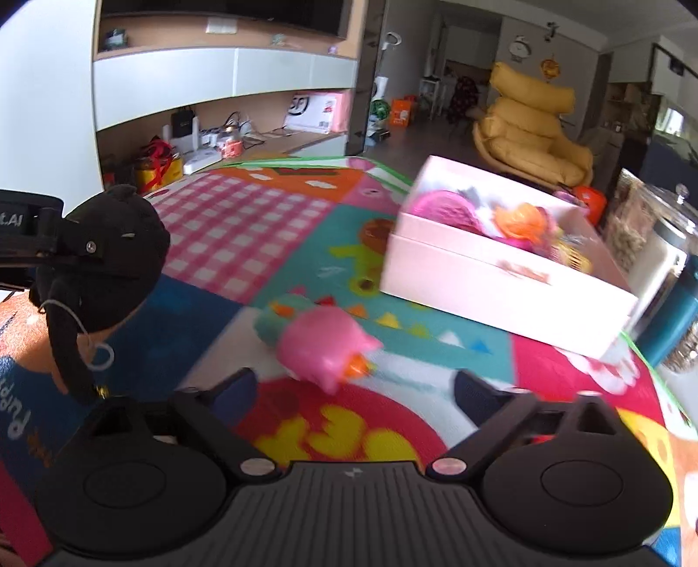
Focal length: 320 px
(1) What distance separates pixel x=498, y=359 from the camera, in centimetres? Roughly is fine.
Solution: Looks like 21 cm.
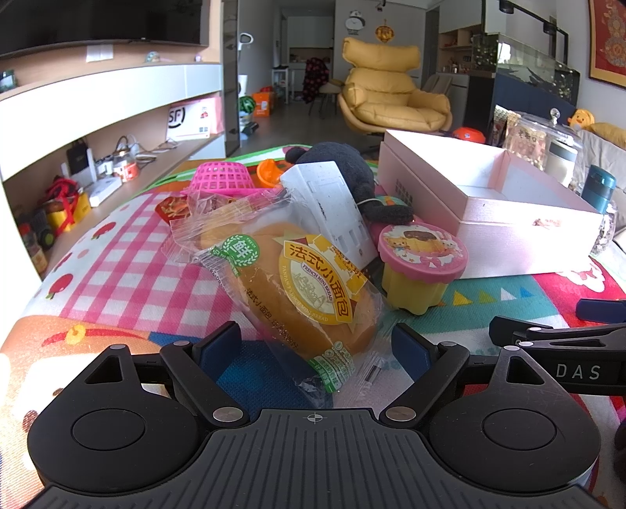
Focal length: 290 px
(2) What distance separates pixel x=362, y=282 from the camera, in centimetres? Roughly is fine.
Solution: Looks like 13 cm.
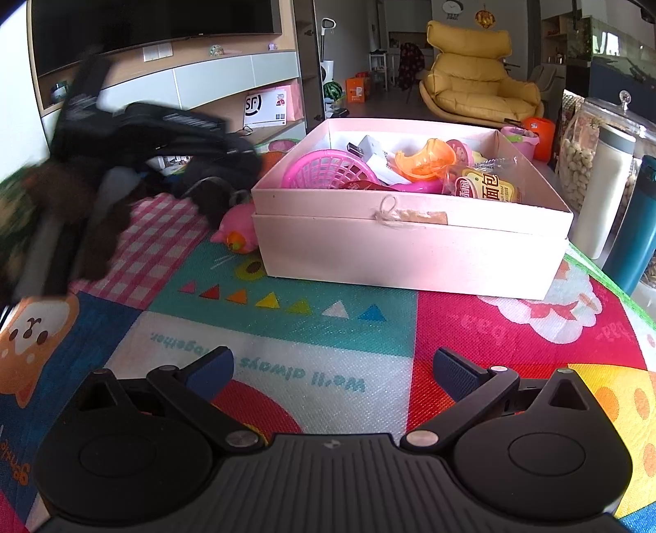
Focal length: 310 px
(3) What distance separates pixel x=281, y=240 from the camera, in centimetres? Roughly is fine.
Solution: Looks like 19 cm.
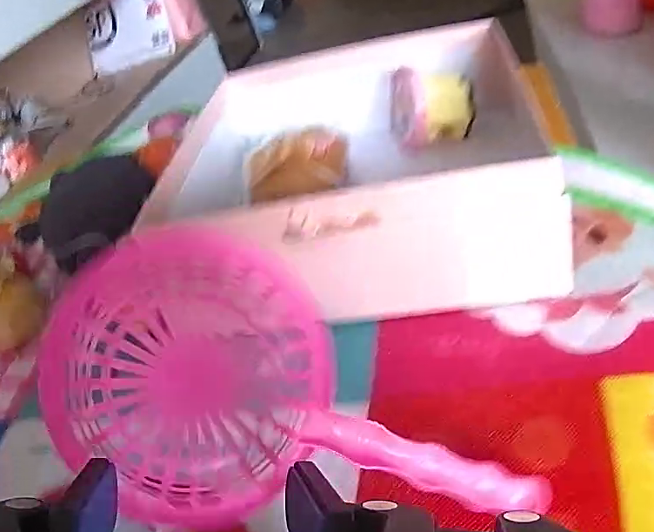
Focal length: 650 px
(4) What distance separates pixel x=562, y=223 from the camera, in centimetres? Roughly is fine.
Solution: Looks like 26 cm.
